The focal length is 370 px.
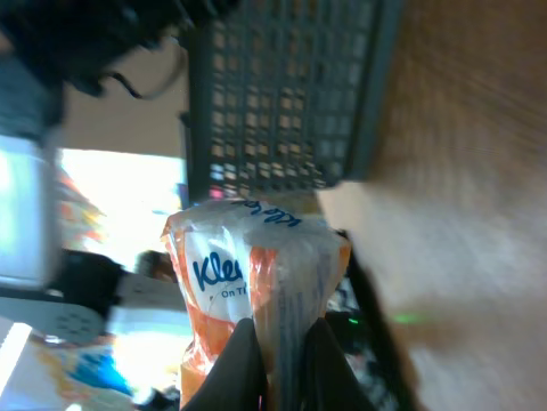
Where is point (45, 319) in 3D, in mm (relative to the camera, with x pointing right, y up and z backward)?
(-262, -130, -423)

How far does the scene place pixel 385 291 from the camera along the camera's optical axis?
519 millimetres

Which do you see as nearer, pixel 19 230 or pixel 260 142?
pixel 19 230

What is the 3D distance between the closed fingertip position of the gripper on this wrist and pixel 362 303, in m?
0.53

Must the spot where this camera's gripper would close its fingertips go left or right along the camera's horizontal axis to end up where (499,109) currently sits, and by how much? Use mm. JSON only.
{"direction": "right", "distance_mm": 190}

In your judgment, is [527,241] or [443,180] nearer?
[527,241]

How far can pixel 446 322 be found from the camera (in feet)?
1.24

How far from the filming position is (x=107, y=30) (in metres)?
0.30

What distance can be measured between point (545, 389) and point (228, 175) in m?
0.42

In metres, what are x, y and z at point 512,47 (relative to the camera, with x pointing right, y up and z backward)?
(0.194, 0.128, -0.294)

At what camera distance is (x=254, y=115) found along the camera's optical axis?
50.6 centimetres

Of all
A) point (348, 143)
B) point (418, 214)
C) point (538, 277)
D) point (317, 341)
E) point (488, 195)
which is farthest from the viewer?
point (348, 143)

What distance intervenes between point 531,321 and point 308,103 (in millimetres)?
363

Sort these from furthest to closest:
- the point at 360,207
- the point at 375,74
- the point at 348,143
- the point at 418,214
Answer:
the point at 360,207 → the point at 348,143 → the point at 375,74 → the point at 418,214

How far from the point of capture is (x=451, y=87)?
0.37 metres

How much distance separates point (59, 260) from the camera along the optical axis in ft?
1.39

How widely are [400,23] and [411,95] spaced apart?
111mm

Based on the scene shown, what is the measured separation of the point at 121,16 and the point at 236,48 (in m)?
0.18

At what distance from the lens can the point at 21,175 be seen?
1.153 feet

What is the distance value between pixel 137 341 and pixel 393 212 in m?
0.37

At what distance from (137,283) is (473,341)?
0.38 meters

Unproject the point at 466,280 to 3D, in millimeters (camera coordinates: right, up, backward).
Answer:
(182, -70, -346)

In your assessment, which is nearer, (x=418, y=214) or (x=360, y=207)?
(x=418, y=214)

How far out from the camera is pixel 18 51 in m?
0.30

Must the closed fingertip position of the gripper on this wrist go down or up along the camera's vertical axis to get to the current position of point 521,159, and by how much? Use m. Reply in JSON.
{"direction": "up", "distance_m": 0.070}

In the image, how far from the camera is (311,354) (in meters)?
0.07

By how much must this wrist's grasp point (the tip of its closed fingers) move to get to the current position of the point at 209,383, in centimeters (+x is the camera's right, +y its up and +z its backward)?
(-1.2, 0.4, 3.1)
